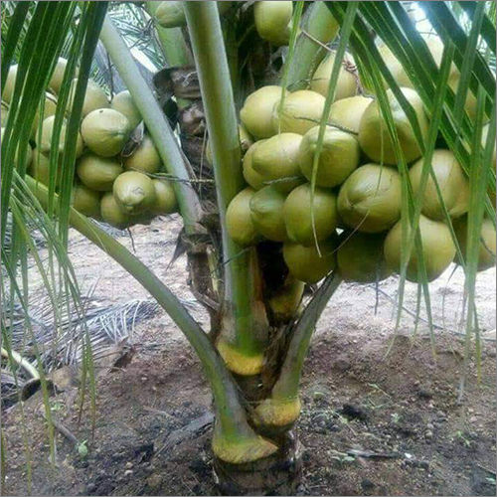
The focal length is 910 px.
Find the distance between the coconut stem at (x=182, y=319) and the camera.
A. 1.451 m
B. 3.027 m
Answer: B. 3.027 m
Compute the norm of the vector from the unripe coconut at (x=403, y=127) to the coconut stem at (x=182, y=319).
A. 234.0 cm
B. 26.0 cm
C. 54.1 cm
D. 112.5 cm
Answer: D. 112.5 cm
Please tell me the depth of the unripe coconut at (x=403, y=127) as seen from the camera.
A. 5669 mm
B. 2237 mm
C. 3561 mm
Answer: B. 2237 mm
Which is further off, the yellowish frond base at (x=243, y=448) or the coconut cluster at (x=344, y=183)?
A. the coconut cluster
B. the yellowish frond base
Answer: B. the yellowish frond base
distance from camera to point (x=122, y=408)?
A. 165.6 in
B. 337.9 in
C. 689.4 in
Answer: A. 165.6 in
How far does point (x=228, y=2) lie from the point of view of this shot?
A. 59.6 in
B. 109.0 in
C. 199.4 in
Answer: B. 109.0 in
